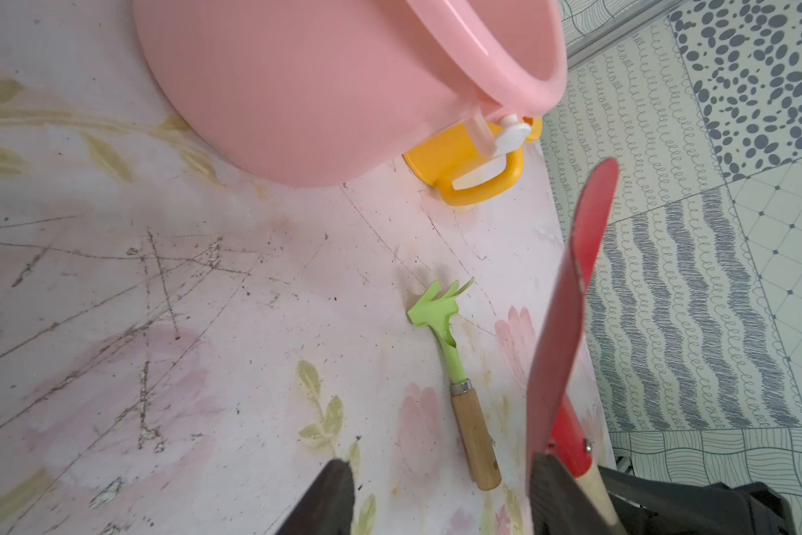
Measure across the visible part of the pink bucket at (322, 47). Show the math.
Physical size ≈ 22.9 cm
Edge pixels: (146, 58), (565, 58)
Apparent size = 565 - 146 = 419 px
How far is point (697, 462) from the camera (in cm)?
62.5
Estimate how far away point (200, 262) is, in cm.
21.5
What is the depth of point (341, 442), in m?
0.255
